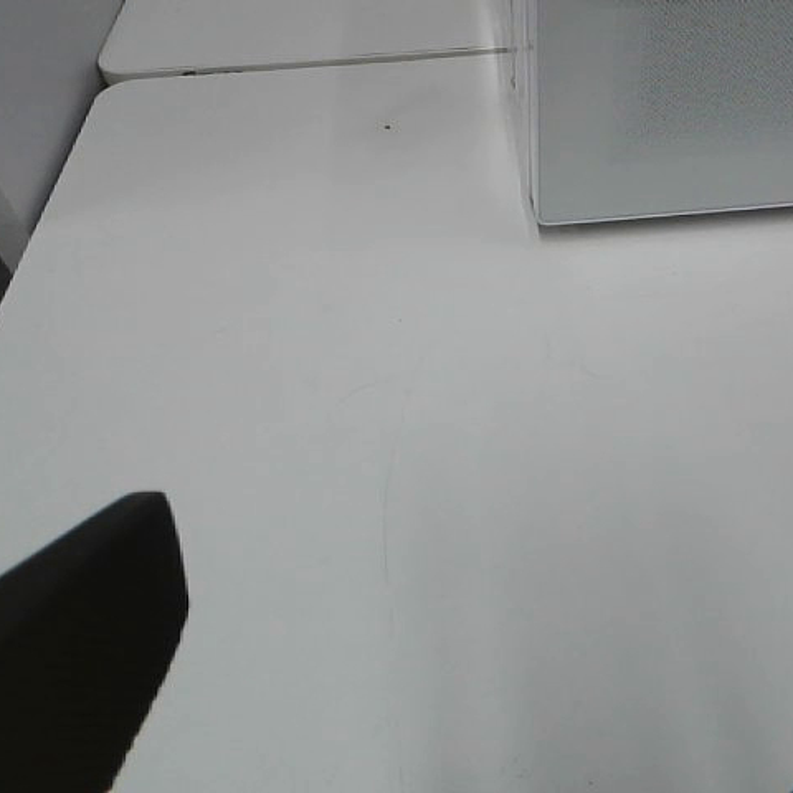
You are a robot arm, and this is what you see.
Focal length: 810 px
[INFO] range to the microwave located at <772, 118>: 477 mm.
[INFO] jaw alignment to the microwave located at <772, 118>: Right: 161 mm, up: 35 mm.
